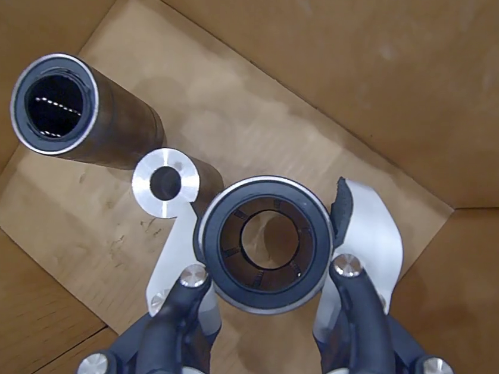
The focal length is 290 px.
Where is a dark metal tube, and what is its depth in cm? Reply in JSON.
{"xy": [68, 111], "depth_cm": 15.6}
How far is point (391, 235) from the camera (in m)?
0.088
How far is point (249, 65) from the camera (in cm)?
19.5
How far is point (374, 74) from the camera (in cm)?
11.3
